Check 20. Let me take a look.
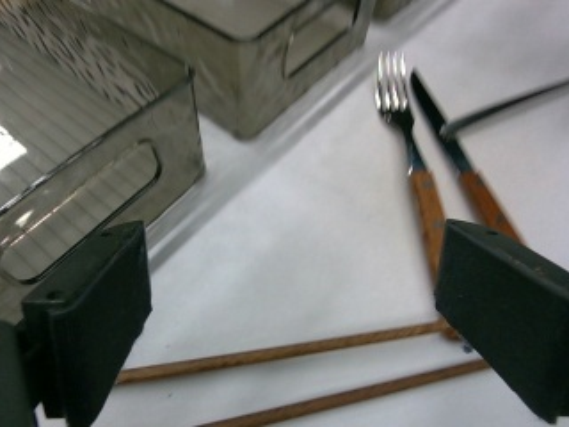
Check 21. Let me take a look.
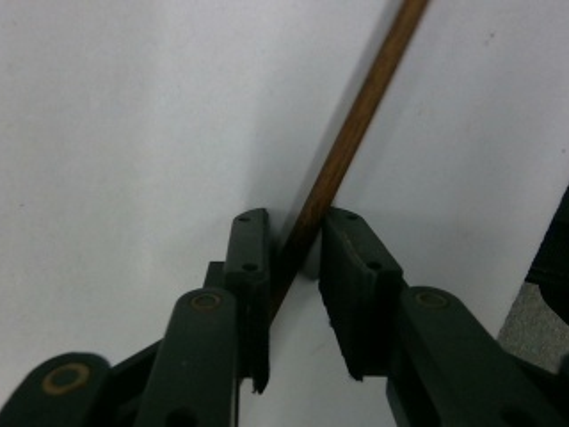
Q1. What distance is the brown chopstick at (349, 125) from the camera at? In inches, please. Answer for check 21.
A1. 3.9 inches.

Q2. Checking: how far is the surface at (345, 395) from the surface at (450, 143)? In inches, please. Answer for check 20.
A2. Around 6.9 inches, point to point.

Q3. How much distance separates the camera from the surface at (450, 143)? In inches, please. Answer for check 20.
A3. The surface at (450, 143) sits about 10.3 inches away.

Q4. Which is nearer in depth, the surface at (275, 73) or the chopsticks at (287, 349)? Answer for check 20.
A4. The chopsticks at (287, 349) is closest.

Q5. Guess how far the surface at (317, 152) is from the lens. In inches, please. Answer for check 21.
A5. Maybe 4.0 inches.

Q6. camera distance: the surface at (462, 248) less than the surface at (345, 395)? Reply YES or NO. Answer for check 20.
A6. YES

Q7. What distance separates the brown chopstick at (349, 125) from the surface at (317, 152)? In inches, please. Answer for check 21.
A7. roughly 0.4 inches

